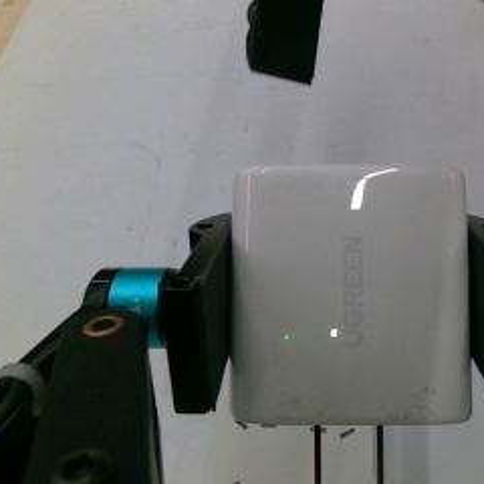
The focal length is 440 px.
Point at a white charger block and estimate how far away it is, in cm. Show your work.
Position in the image: (349, 357)
Endpoints: (351, 166), (351, 424)
Apparent size = 424 − 166 = 258 px
Real size ≈ 5.5 cm
Depth = focal length × real size / apparent size = 440 × 5.5 / 258 = 9.4 cm
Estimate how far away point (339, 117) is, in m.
0.325
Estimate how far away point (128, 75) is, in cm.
38.0
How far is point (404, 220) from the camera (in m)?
0.095
